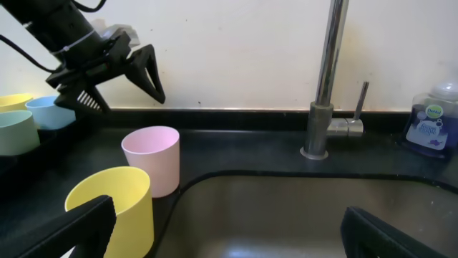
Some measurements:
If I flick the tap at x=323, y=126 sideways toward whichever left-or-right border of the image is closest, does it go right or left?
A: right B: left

A

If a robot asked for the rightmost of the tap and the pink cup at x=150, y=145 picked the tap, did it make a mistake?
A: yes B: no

B

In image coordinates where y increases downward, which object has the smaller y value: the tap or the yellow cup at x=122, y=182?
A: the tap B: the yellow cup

A

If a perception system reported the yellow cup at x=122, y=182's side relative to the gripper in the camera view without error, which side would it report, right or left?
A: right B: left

B

